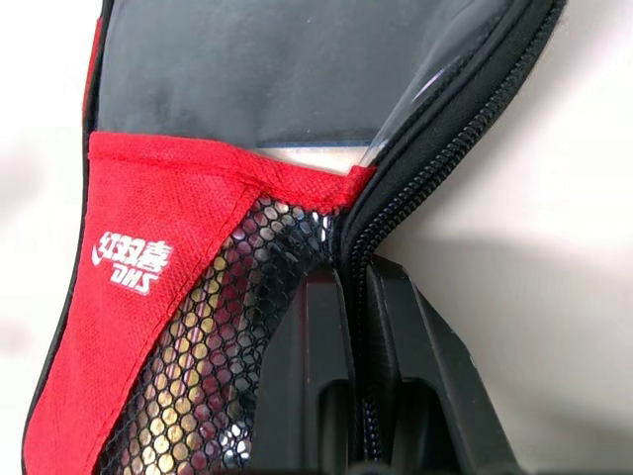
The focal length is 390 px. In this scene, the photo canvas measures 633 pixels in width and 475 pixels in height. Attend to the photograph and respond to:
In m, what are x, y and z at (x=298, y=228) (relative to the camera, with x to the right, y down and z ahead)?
(-0.003, -0.002, 0.095)

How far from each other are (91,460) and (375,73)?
0.14 meters

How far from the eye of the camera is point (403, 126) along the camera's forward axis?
0.08 metres

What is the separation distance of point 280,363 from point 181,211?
0.204 feet

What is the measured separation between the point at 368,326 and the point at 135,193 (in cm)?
8.5

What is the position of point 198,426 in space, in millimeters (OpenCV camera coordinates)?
(-28, 47, 97)

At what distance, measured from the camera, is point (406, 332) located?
0.219 feet

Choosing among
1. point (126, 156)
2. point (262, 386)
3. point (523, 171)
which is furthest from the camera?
point (126, 156)

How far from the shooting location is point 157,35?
13.7 cm

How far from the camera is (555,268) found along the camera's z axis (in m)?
0.08

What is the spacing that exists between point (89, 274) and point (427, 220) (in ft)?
0.36

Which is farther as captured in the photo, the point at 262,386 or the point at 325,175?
the point at 325,175

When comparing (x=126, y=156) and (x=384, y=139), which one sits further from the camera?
(x=126, y=156)

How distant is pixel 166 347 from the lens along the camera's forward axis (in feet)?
0.34

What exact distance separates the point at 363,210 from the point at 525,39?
4.4cm

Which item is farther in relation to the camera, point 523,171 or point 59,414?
point 59,414

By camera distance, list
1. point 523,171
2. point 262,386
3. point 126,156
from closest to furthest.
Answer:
point 262,386
point 523,171
point 126,156

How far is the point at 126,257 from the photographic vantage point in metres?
0.12

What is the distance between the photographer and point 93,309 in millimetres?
126

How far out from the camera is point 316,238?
93 mm

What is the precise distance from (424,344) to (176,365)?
0.07 metres

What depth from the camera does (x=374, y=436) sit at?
3.11 inches

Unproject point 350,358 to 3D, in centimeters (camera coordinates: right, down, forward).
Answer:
(0.6, 2.0, 6.4)
